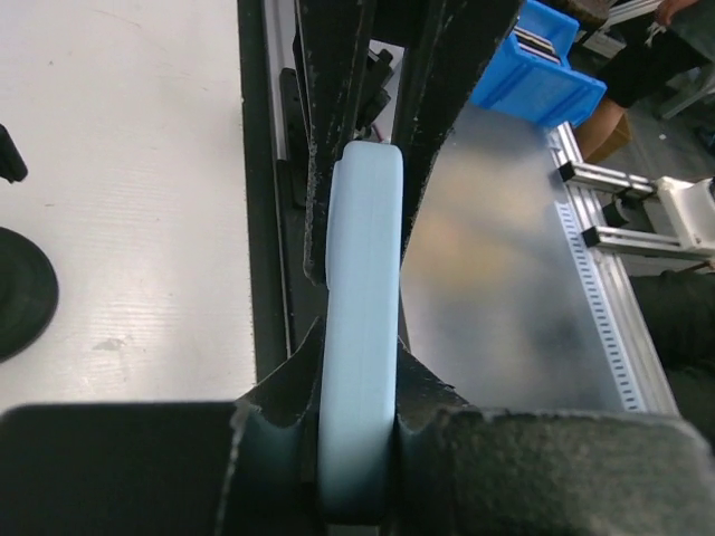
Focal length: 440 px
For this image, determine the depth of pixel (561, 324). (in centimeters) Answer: 61.7 cm
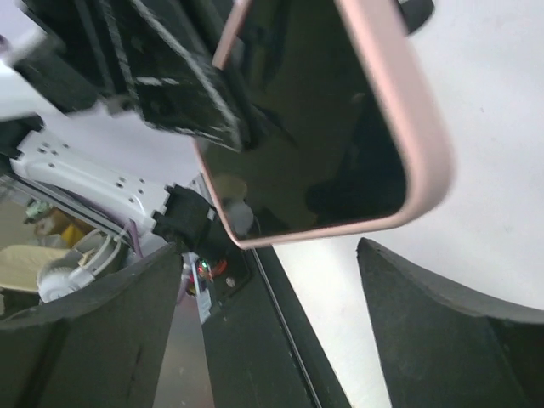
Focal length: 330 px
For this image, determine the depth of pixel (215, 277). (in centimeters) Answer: 55.9 cm
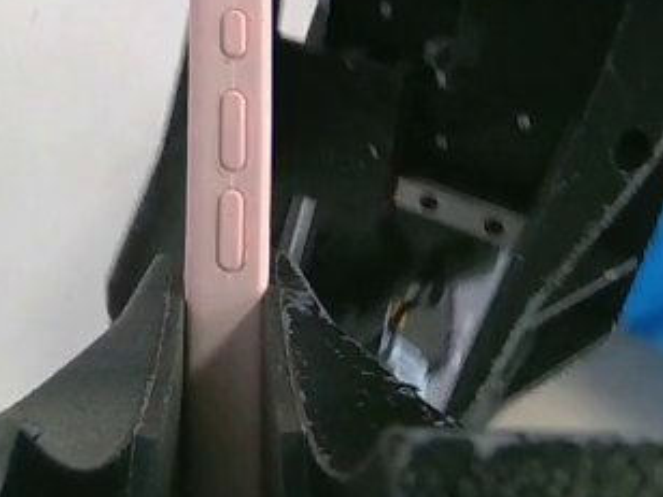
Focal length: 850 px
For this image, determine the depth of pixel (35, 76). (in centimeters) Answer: 49.1 cm
